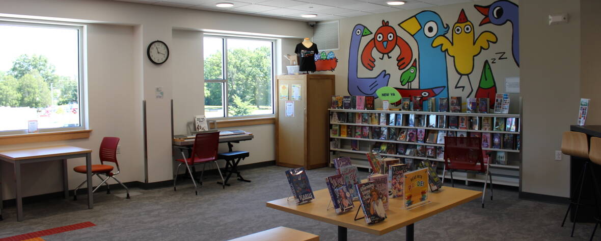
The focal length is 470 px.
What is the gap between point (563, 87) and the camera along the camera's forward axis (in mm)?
5941

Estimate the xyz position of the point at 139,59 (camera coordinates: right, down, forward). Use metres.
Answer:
(-2.42, -0.91, 7.14)

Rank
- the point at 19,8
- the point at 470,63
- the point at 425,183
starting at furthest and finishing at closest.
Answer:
the point at 470,63
the point at 19,8
the point at 425,183

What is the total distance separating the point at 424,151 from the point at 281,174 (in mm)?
2442

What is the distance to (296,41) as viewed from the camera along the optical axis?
376 inches

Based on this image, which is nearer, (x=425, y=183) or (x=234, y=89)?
(x=425, y=183)

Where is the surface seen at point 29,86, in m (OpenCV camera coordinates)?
(-3.68, -0.47, 6.45)

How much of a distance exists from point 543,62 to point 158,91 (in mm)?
5401

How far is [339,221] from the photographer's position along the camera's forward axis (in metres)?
2.90

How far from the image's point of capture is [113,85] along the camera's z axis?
23.2ft

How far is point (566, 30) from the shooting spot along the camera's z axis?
5.88 m

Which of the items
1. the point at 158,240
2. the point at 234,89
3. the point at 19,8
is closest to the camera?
the point at 158,240

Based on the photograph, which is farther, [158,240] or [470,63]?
[470,63]

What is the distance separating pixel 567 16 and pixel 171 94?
5600mm

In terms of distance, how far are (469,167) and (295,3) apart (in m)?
3.47

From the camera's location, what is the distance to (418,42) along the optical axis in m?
7.93

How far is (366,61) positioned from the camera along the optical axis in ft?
28.5

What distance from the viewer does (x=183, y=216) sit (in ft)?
18.6

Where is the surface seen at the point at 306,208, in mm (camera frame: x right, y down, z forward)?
(40, 593, 3205)

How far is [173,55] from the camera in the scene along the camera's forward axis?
774 cm

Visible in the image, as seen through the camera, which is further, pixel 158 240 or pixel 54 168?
pixel 54 168

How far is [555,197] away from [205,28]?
5.70m

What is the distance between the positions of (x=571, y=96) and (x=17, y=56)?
7173 millimetres
